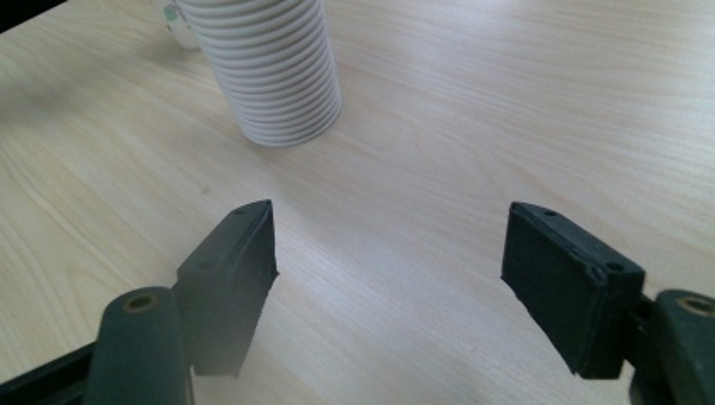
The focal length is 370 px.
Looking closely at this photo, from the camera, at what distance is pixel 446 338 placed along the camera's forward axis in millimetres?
153

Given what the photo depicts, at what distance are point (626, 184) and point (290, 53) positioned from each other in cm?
18.4

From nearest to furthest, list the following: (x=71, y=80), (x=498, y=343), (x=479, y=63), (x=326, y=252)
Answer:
(x=498, y=343), (x=326, y=252), (x=479, y=63), (x=71, y=80)

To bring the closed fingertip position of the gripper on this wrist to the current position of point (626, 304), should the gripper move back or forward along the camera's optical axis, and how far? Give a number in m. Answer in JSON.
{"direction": "back", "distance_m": 0.045}

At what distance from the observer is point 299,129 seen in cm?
22.6

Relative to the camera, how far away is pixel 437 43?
0.279 m

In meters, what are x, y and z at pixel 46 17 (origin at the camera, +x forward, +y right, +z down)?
(0.417, -0.355, -0.211)

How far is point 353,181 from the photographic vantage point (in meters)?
0.210

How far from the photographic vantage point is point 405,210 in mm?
193

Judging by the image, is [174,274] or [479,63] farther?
[479,63]

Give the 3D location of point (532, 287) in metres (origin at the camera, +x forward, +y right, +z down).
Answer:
(0.089, 0.043, 0.021)

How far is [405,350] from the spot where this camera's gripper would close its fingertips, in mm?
69

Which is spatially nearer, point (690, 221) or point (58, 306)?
point (690, 221)

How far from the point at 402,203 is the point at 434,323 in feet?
0.213

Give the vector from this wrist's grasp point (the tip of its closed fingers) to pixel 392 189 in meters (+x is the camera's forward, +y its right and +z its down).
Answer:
(0.090, 0.011, -0.013)

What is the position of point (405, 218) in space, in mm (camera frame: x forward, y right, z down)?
(190, 25, 9)

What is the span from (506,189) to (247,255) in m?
0.152

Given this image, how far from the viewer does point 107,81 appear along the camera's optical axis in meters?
0.315

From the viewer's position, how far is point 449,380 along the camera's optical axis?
14.3cm

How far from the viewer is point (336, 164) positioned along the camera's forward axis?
219 mm

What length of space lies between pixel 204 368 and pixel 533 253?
0.077 meters

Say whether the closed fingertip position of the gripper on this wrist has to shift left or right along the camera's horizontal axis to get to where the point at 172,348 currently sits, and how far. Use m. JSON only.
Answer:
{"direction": "left", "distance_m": 0.036}

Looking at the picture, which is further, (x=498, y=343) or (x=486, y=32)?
(x=486, y=32)

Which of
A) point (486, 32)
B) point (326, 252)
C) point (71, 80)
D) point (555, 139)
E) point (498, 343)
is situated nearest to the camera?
point (498, 343)

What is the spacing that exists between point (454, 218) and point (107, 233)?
0.198m

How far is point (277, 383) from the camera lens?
151 millimetres
